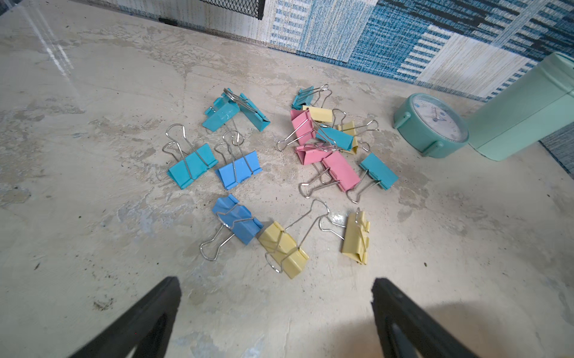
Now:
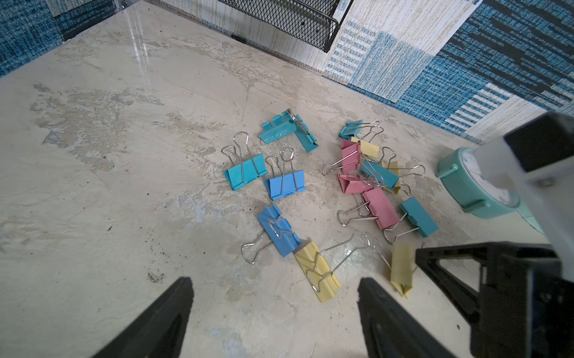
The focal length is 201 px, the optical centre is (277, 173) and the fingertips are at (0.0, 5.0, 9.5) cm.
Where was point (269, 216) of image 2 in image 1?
[222, 208]
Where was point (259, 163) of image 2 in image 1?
[206, 154]
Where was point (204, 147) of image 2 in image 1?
[141, 150]
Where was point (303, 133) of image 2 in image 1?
[251, 112]
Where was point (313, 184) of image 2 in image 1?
[270, 163]
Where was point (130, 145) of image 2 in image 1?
[48, 167]
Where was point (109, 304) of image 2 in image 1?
[51, 349]
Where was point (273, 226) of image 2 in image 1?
[229, 216]
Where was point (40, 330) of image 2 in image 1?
out of view
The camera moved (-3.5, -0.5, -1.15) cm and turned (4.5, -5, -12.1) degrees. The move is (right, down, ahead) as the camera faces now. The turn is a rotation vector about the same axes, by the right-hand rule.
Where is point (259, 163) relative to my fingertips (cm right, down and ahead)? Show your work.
Same point in image 1: (206, 154)
Lens distortion: small
Without the rotation = (206, 154) rotated by (-4.5, 5, 12.1) degrees = (229, 158)
Shift in x = 229 − 259 = -30 px
Pixels from centre = 229 − 277 = -48 px
Depth = (focal length × move right − pixels from centre × move ahead) / shift = (201 × (-3.5) − (-48) × (-1.15)) / (-30) = (-703.5 − 55.2) / (-30) = -758.7 / (-30) = 25.3 cm
Right of the camera = (x − centre x) × depth / focal length = (259 − 277) × 25.3 / 201 = -2.3 cm
Down from the camera = (y − centre y) × depth / focal length = (163 − 173) × 25.3 / 201 = -1.3 cm
Offset = (right, down, depth) − fingertips = (-2.3, -1.3, 25.3) − (0.0, 5.0, 9.5) = (-2.3, -6.3, 15.8) cm
Is that point where the fingertips would close? no
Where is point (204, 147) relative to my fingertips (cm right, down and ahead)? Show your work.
Same point in image 1: (141, 150)
Lens distortion: small
Without the rotation = (141, 150) rotated by (-4.5, 5, 12.1) degrees = (172, 142)
Shift in x = 172 − 204 = -32 px
Pixels from centre = 172 − 277 = -105 px
Depth = (focal length × move right − pixels from centre × move ahead) / shift = (201 × (-3.5) − (-105) × (-1.15)) / (-32) = (-703.5 − 120.75) / (-32) = -824.25 / (-32) = 25.8 cm
Right of the camera ≈ -9.4 cm
Down from the camera ≈ -3.1 cm
Offset = (right, down, depth) − fingertips = (-9.4, -3.1, 25.8) − (0.0, 5.0, 9.5) = (-9.4, -8.1, 16.3) cm
Is that point where the fingertips would close? no
